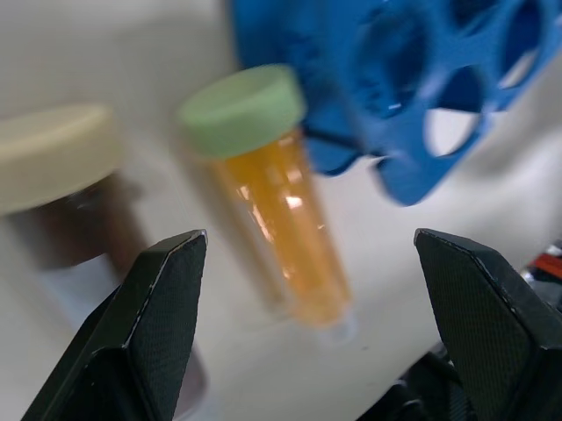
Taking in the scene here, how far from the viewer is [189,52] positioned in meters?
0.106

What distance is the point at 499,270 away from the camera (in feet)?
0.231

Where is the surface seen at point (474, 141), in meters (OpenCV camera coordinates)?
(0.068, -0.025, 0.120)

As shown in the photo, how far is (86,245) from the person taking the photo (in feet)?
0.346

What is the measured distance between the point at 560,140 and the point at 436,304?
0.274 m

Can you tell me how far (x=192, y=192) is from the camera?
0.401ft

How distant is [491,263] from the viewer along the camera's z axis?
7.2 centimetres

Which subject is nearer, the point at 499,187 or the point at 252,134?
the point at 252,134

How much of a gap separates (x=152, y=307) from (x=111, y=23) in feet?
0.255

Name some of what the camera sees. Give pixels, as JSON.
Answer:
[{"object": "yellow tube", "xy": [278, 218]}]

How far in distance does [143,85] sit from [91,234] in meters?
0.048

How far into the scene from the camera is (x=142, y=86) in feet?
0.333

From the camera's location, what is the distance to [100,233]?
107 millimetres

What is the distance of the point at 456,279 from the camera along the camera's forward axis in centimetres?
8.0

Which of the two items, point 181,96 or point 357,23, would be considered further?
point 181,96

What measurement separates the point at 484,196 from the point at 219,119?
21.4 cm

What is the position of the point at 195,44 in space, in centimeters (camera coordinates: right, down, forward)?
(-2.6, -5.2, 10.6)

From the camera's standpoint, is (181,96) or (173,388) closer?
(173,388)
